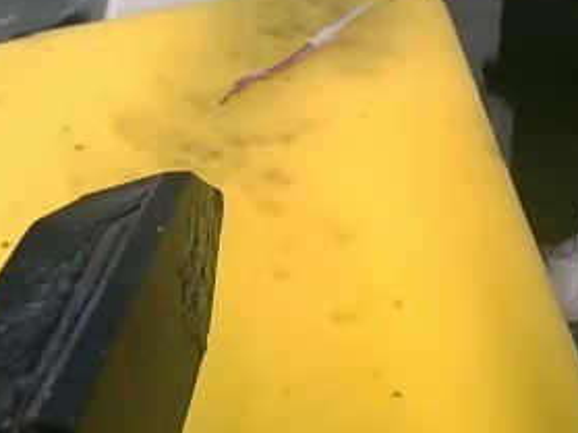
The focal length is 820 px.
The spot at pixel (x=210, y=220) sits 10.1 cm from the camera.
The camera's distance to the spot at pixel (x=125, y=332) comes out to 7.0 cm.
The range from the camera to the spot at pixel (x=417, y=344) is 21.1 cm.
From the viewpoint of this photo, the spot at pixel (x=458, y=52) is 27.3 cm away.
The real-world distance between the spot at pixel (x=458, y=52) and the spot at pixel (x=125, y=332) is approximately 22.5 cm.
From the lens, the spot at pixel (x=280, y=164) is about 27.0 cm away.
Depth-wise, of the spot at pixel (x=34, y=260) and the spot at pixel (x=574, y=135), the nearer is the spot at pixel (x=34, y=260).
